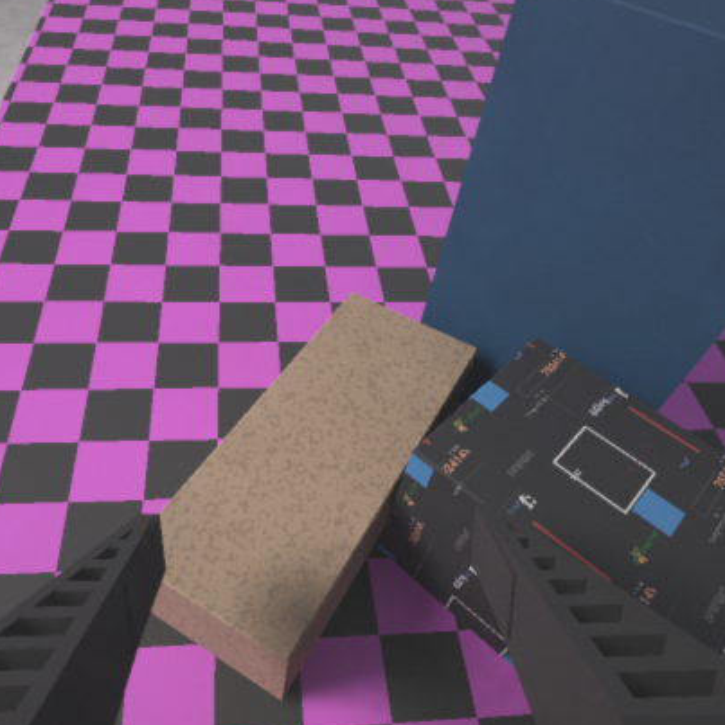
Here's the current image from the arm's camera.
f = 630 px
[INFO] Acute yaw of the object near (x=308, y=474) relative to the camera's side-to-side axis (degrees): 62
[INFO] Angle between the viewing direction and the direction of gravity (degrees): 43
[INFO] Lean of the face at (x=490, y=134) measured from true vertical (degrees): 0
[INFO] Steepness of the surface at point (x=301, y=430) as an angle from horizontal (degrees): 0
